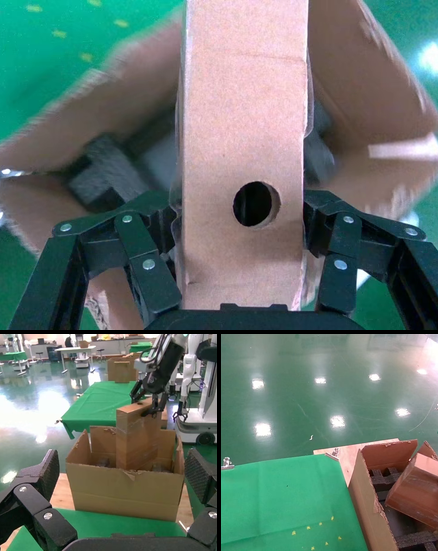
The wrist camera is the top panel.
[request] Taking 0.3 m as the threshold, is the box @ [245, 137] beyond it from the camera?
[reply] no
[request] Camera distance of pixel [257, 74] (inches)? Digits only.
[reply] 4.7
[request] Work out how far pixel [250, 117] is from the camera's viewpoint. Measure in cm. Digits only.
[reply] 11.9
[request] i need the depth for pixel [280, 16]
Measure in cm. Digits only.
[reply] 12.1
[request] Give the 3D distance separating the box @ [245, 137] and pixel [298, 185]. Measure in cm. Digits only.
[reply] 3.0
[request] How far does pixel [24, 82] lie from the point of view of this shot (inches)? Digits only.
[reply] 17.4
